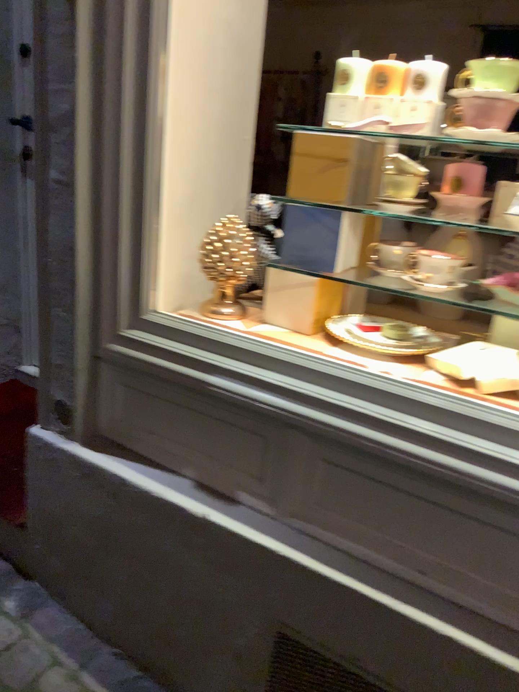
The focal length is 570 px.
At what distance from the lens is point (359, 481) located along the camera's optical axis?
42.1 inches

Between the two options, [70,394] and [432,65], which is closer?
[432,65]

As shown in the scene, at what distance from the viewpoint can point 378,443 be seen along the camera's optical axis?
1.00 meters

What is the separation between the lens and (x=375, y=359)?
1.18 m

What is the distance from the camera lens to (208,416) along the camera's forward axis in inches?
48.4

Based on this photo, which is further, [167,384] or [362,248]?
[362,248]

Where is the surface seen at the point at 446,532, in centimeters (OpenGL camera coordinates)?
(33, -34, -100)

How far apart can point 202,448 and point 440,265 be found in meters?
0.66

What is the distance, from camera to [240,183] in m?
1.62

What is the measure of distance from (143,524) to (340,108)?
3.42ft

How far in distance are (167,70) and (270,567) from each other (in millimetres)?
1040

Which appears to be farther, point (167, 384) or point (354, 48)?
point (354, 48)

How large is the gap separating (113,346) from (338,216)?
587 mm

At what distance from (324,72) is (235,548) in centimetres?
412

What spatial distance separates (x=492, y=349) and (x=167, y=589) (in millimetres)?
874

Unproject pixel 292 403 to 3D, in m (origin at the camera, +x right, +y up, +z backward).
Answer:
(0.06, -0.12, -1.09)

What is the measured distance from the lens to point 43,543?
59.8 inches

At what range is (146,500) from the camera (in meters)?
1.25

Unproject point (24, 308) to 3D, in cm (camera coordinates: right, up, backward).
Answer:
(-91, 12, -222)

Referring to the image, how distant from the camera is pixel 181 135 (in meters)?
1.33

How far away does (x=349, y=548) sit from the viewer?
1086 millimetres

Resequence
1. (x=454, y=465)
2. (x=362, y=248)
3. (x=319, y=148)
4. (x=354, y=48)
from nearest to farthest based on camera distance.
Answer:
1. (x=454, y=465)
2. (x=319, y=148)
3. (x=362, y=248)
4. (x=354, y=48)

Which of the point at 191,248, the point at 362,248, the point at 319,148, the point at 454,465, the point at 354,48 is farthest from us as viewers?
the point at 354,48
